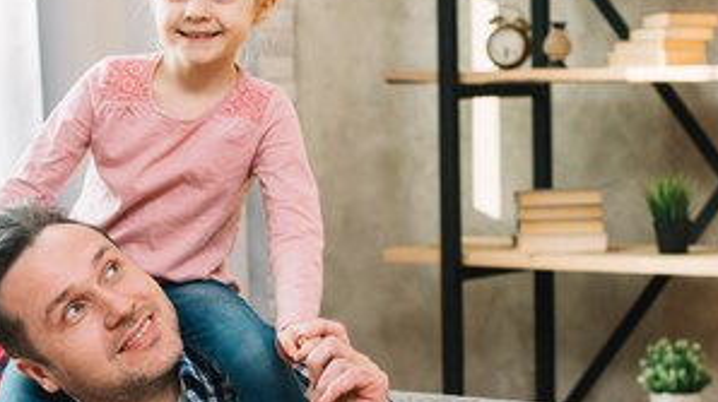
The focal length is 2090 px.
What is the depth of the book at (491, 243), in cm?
509.8
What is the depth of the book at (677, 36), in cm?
475.4
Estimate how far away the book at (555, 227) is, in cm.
494.1
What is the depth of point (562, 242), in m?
4.94
